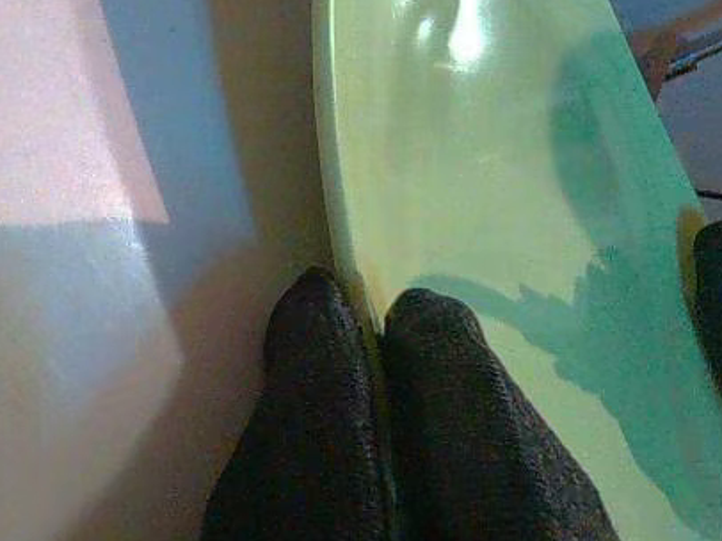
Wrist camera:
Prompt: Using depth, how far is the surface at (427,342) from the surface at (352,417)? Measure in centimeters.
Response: The distance is about 1.5 cm.

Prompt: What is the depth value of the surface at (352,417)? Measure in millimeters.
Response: The depth is 70 mm.

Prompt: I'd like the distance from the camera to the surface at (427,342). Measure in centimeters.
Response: 8.1 cm.

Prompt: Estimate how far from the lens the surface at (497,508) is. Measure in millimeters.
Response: It's 62 mm away.

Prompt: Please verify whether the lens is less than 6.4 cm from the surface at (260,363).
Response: Nope.

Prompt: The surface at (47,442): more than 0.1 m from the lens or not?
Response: Nope.

